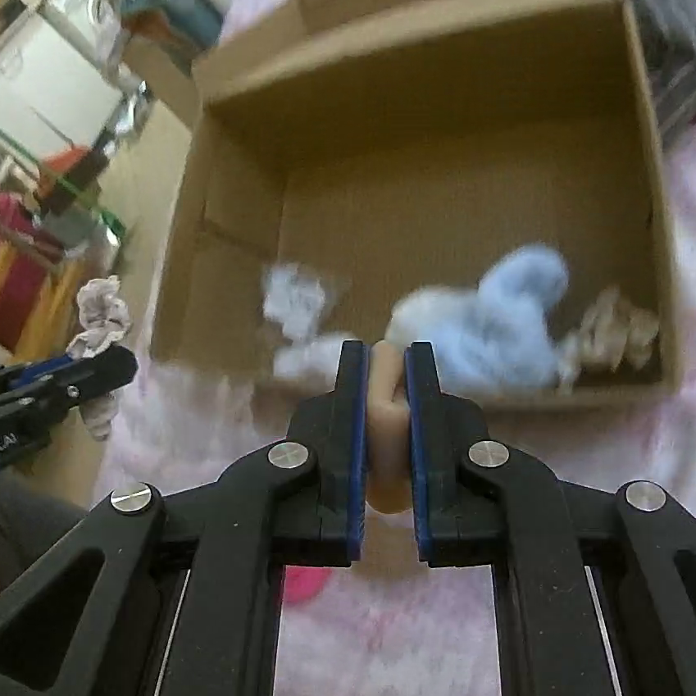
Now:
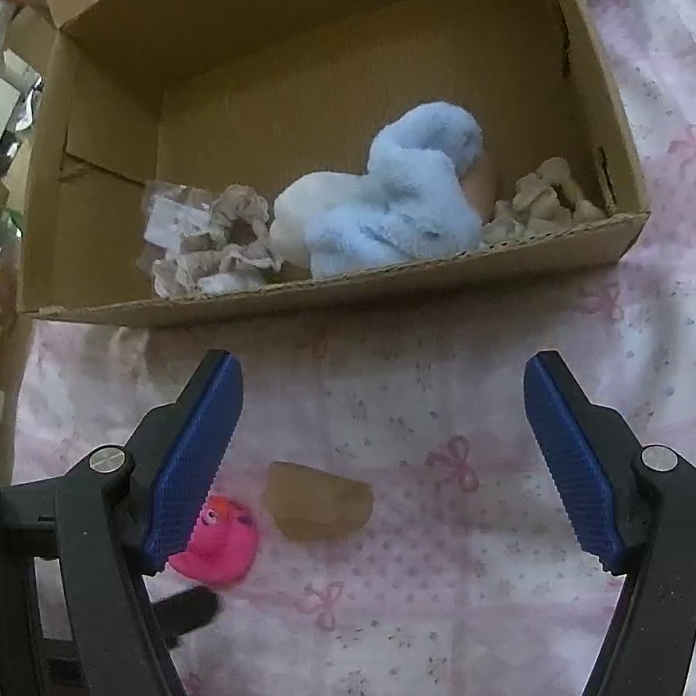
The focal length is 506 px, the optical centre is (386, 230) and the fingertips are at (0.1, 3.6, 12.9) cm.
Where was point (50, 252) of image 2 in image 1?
[185, 309]
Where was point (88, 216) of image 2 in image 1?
[218, 280]
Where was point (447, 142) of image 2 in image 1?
[539, 286]
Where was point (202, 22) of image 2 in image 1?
[338, 121]
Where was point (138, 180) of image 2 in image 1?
[262, 252]
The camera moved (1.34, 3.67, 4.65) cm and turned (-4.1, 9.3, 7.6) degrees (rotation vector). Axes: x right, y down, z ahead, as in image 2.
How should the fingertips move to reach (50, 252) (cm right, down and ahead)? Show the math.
In image 1: (185, 309)
Lens distortion: too large to triangulate
Estimated depth ≈ 23.2 cm
Right of the camera ≈ -18.4 cm
Down from the camera ≈ 1.2 cm
From the fingertips = (right, down, depth) − fingertips = (-18.4, 1.2, 23.2) − (0.1, 3.6, 12.9) = (-18.5, -2.4, 10.3) cm
Would closing now pinch that exact spot? no
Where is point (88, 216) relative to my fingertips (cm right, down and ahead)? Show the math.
In image 1: (218, 280)
Lens distortion: too large to triangulate
Estimated depth ≈ 26.4 cm
Right of the camera ≈ -17.8 cm
Down from the camera ≈ -0.8 cm
From the fingertips = (right, down, depth) − fingertips = (-17.8, -0.8, 26.4) − (0.1, 3.6, 12.9) = (-17.9, -4.4, 13.5) cm
Would closing now pinch that exact spot? no
